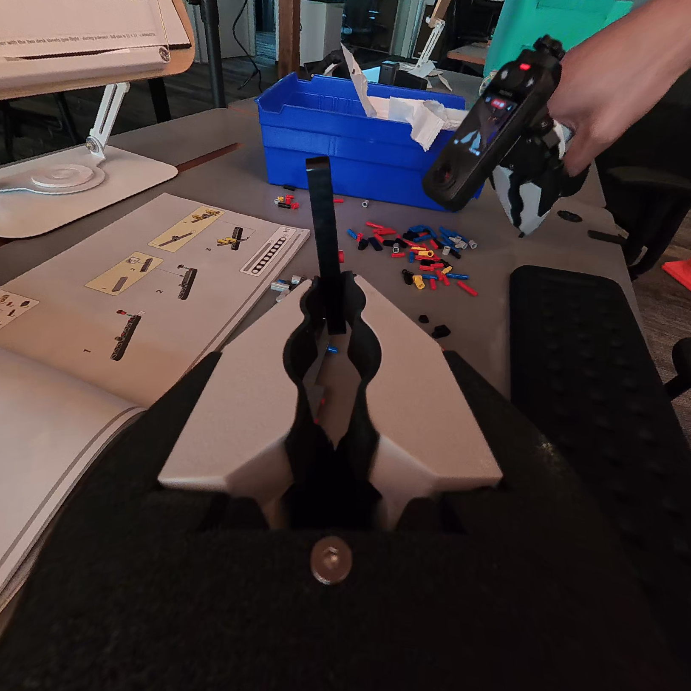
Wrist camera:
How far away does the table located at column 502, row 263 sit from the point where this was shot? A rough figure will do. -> About 39 cm from the camera.
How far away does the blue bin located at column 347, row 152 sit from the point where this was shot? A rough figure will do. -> About 41 cm from the camera.
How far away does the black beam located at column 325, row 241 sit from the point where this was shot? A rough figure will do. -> About 12 cm from the camera.
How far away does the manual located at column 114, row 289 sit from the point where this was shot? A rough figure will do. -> About 28 cm from the camera.
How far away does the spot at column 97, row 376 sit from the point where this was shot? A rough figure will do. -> About 23 cm from the camera.
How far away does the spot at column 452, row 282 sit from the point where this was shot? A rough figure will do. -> About 35 cm from the camera.
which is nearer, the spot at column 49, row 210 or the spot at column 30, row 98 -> The spot at column 49, row 210 is nearer the lens.
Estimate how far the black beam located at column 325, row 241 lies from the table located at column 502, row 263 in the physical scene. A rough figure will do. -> Just about 33 cm.
